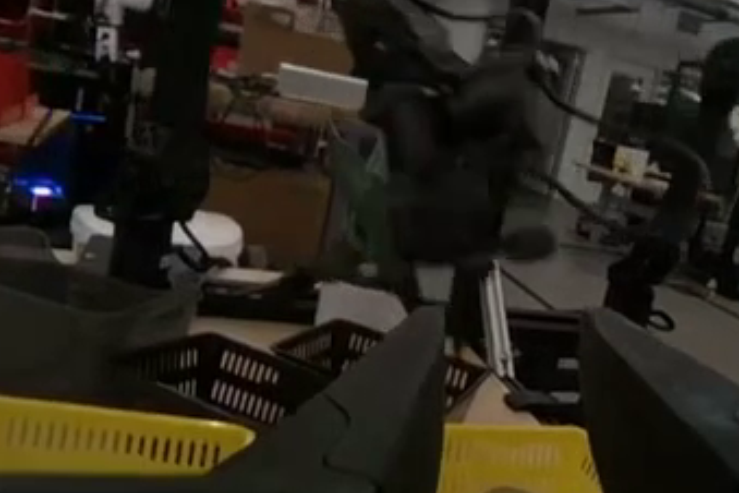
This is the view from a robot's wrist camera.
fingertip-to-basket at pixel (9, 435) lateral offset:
24.9 cm left
